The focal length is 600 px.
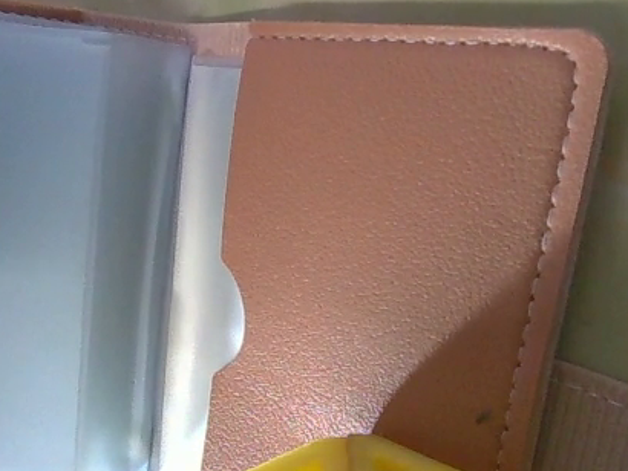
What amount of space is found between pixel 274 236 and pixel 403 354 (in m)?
0.028

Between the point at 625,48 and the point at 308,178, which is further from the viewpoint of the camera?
the point at 308,178

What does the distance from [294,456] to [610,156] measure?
0.190 ft

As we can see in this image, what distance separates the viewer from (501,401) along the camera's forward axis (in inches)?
3.05

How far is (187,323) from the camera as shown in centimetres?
11.0

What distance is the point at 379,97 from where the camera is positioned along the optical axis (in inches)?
3.36

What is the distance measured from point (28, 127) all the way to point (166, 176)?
0.028 metres

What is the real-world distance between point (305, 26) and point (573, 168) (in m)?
0.047

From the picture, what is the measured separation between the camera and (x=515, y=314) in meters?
0.076

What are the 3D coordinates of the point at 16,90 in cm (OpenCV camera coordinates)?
(-5.5, -2.7, 11.2)

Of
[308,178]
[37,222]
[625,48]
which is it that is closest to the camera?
[625,48]

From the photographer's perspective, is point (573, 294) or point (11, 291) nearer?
point (573, 294)

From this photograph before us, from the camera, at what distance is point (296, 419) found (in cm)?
9.7

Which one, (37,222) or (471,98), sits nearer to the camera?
(471,98)

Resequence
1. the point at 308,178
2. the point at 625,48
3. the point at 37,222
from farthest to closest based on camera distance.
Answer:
the point at 37,222, the point at 308,178, the point at 625,48

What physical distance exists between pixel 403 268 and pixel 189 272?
4.3 cm

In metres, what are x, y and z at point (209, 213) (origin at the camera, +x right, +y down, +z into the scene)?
(-0.018, -0.004, 0.105)

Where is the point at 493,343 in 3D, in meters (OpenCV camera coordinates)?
(0.024, 0.014, 0.078)

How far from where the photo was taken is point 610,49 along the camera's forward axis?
0.234 feet

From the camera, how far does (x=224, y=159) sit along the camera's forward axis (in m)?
0.102

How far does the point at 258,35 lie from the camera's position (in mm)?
99

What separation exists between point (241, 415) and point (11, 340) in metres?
0.050

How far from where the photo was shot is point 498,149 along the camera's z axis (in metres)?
0.076
